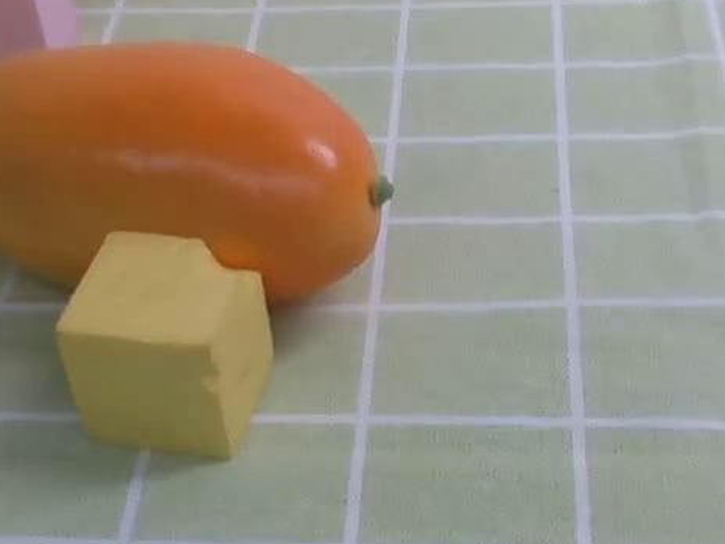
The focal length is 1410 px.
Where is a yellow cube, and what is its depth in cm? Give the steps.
Position in the image: (168, 345)
Edge pixels: (57, 328), (271, 358)
Span in the image = sqrt((271 - 57)^2 + (358 - 328)^2) = 216 px
Actual span ≈ 4.9 cm
Depth = focal length * actual span / span in the image = 1410 * 4.9 / 216 = 32.0 cm
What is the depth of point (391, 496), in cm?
29.9
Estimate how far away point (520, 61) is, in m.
0.409
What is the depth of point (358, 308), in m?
0.343
